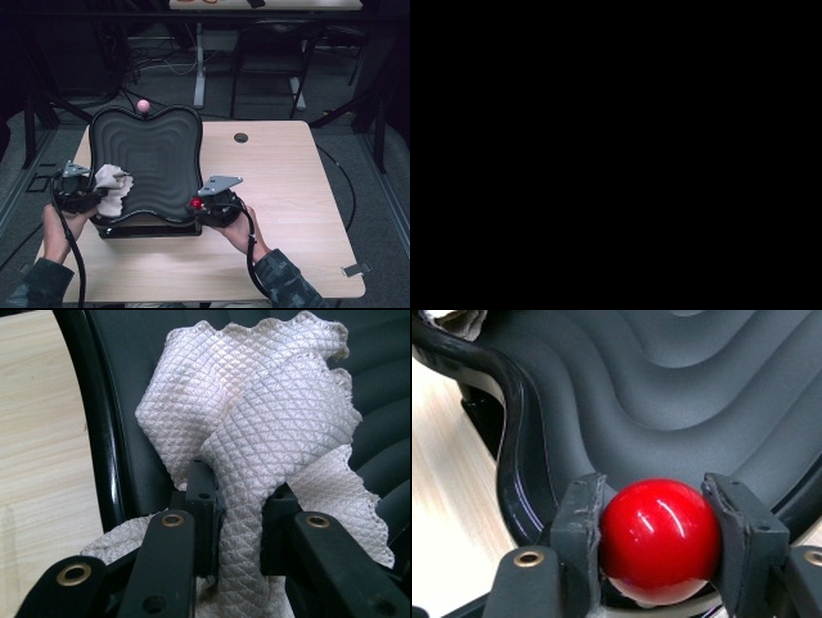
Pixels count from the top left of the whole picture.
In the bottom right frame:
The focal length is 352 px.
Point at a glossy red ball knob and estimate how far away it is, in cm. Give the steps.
Pixel: (658, 538)
Opposite edges: (660, 479), (660, 594)
Apparent span = 594 - 479 = 115 px
Real span: about 2.9 cm
Depth = focal length * real span / apparent span = 352 * 2.9 / 115 = 8.9 cm
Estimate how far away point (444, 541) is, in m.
0.240
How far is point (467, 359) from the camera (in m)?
0.189
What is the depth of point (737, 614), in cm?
7.8
